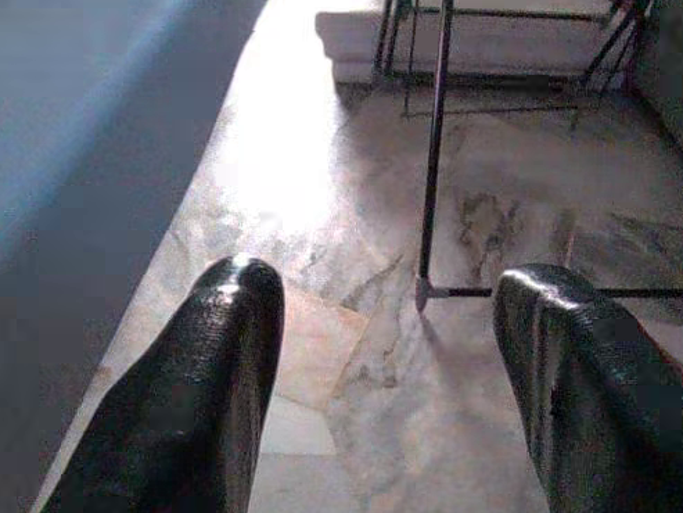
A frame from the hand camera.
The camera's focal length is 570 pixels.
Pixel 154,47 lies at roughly 15.3 centimeters from the camera.
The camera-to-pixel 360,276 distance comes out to 104.8 centimeters.
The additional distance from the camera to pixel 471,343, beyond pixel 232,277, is 86.8 centimeters.
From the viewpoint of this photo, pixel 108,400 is 6.5 centimeters away.
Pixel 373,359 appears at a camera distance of 91.8 centimeters.
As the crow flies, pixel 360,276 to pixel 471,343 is 23.5 centimeters.
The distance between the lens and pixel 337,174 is 127.5 centimeters.
